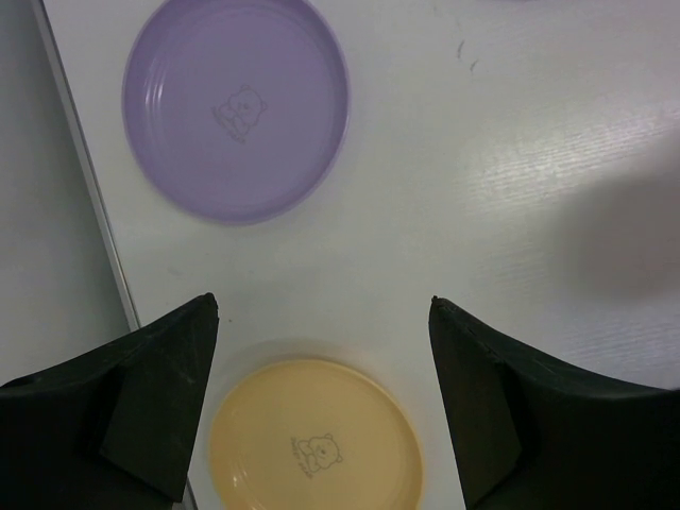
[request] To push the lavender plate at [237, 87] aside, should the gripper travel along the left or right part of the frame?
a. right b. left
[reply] b.
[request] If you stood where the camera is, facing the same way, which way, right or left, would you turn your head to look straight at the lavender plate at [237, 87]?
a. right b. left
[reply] b.
